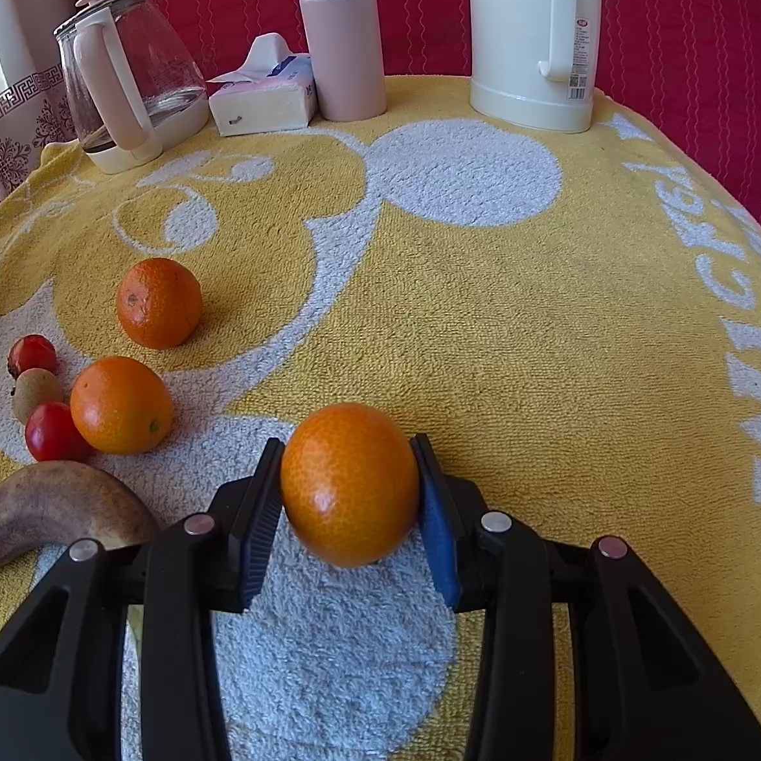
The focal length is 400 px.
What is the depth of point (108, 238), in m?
0.231
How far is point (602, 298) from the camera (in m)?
0.153
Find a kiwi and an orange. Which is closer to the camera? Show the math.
Kiwi: at (34, 390), depth ≈ 13.5 cm
Orange: at (348, 482), depth ≈ 8.8 cm
Compare the depths: 8.8 < 13.5
Closer: orange
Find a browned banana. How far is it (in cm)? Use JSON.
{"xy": [52, 517], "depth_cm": 9.5}
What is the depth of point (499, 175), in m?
0.222
